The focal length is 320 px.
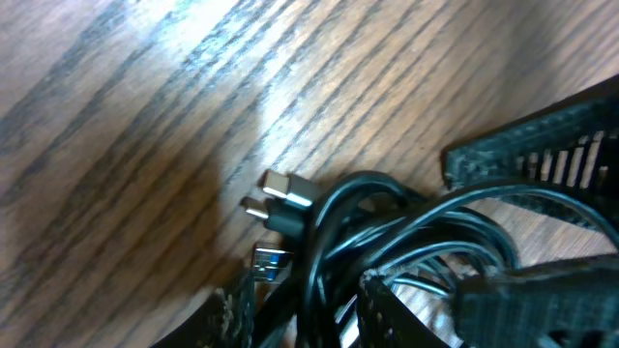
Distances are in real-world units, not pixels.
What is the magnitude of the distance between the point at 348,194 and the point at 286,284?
3.5cm

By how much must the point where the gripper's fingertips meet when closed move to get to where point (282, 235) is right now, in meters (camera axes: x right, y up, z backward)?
(-0.008, 0.013, -0.011)

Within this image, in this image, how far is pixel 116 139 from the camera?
8.4 centimetres

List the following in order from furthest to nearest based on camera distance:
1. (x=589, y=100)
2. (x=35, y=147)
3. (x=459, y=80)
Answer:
(x=459, y=80) → (x=589, y=100) → (x=35, y=147)

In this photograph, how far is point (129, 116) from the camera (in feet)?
0.276

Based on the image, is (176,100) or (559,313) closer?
(559,313)

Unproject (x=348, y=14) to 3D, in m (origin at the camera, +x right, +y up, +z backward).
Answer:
(0.013, 0.052, -0.102)

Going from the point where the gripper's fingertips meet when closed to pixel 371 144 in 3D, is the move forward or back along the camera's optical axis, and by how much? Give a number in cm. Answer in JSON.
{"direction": "forward", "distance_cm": 1.8}

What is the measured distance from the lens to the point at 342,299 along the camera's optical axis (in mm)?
94

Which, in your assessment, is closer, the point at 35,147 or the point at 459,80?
the point at 35,147

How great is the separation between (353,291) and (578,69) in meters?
0.153

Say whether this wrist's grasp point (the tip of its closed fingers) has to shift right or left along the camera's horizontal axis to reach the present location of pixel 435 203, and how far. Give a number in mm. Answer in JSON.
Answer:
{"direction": "right", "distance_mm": 40}

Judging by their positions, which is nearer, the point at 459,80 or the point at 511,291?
the point at 511,291

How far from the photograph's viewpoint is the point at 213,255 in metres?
0.099

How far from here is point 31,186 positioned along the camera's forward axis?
79 millimetres

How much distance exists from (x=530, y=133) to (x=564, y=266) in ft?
0.233

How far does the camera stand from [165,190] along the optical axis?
0.091 meters

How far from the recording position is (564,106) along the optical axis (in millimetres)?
105

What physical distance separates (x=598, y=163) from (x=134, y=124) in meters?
0.153

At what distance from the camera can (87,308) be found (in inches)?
3.47

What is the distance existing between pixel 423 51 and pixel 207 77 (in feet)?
0.253

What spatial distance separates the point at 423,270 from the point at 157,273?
0.091 metres

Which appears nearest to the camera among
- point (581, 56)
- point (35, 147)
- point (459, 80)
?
point (35, 147)

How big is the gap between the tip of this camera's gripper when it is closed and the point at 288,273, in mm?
14

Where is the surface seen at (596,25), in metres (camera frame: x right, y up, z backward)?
(0.135, 0.070, -0.147)

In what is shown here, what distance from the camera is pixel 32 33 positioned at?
0.074 m

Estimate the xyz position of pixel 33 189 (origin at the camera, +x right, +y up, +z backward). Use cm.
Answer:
(-7.0, -0.4, -7.9)
